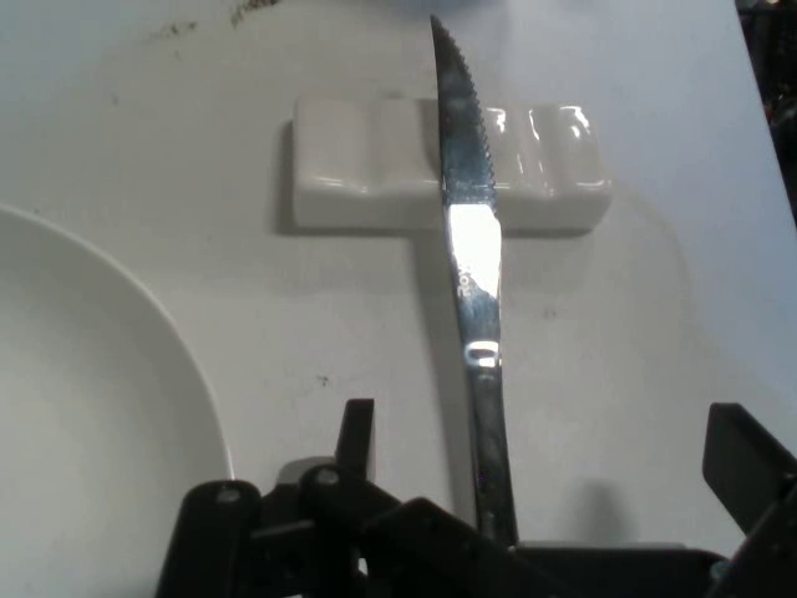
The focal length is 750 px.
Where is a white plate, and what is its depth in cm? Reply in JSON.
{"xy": [108, 426], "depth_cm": 20.6}
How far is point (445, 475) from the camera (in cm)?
22.2
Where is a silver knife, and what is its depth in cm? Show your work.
Pixel: (466, 168)
Edge pixels: (453, 283), (499, 278)
Size in the image = √((499 − 453)² + (283 − 278)²) = 46 px
Physical size ≈ 1.5 cm
Distance from the camera = focal length × physical size ÷ size in the image = 750 × 1.5 ÷ 46 = 24.5 cm
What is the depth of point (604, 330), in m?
0.25
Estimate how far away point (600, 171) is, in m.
0.25
